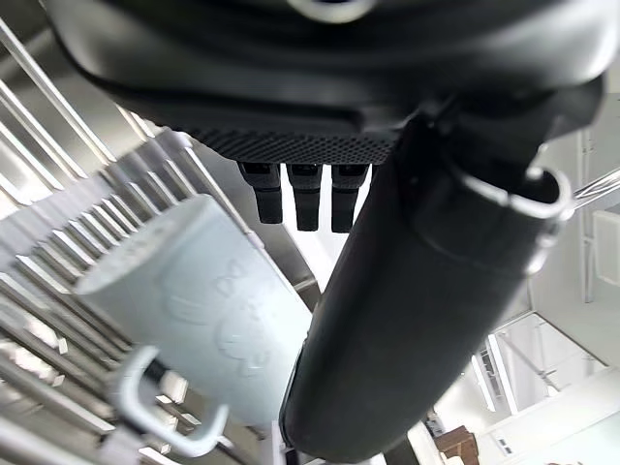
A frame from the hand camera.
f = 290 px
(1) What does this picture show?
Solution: A close, tilted view from a gripper shows a large black cylindrical object beside a pale blue mug lying on a metal wire rack, with a bright white room behind.
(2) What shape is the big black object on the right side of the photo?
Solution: Roughly cylindrical
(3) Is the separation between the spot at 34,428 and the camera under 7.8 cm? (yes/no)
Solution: no
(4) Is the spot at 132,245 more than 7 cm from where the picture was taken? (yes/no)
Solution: yes
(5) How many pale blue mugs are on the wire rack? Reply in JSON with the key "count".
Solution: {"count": 1}
